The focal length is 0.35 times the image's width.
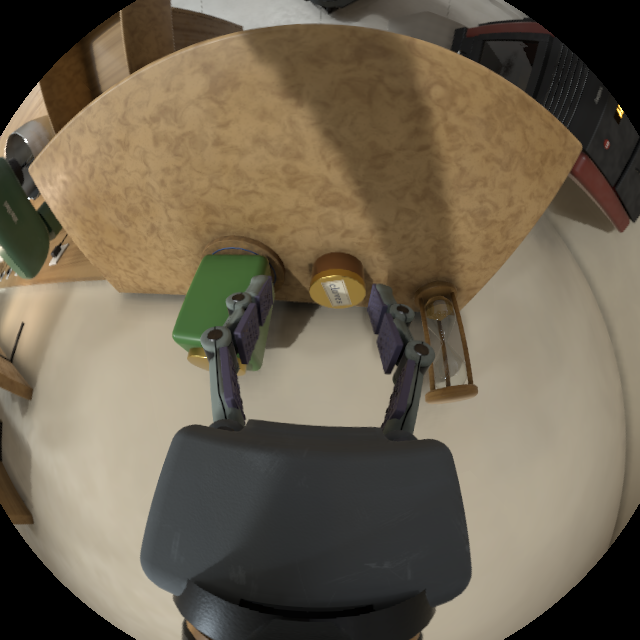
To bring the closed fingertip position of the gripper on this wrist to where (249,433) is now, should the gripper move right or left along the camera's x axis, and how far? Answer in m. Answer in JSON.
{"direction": "left", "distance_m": 0.018}

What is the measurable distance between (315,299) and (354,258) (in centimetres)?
5.5

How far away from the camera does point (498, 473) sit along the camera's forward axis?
0.181 m

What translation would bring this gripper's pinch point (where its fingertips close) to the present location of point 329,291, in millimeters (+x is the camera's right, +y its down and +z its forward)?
(8, -16, 64)

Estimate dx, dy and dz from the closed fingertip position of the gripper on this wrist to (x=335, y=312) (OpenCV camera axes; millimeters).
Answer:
(20, 0, 149)

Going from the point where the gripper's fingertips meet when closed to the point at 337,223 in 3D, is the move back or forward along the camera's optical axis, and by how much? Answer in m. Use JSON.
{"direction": "forward", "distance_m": 0.030}

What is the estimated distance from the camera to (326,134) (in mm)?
104

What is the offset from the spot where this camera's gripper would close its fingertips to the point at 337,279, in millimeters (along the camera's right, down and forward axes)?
(15, -25, 48)

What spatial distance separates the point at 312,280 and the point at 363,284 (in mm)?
46

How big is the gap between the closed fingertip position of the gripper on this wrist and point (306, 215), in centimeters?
7.9

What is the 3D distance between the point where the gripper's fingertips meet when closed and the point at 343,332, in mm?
141

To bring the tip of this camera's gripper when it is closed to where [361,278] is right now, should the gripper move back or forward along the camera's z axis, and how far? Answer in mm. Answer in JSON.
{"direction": "forward", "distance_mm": 56}

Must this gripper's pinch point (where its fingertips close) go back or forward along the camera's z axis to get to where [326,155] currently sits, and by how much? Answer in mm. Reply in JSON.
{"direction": "back", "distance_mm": 22}

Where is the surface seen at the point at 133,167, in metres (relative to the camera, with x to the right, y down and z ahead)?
(-0.154, -0.126, 0.105)

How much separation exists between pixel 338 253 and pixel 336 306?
0.055 meters

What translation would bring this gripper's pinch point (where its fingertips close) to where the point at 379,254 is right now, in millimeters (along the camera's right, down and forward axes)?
(55, -51, 57)

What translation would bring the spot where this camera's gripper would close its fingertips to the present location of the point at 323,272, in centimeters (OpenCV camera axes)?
(0.3, -3.2, 5.1)

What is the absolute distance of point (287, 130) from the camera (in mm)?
102

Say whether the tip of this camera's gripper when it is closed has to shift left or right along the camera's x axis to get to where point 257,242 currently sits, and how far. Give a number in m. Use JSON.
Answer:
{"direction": "left", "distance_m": 0.057}

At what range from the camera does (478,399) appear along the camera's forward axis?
0.234 metres
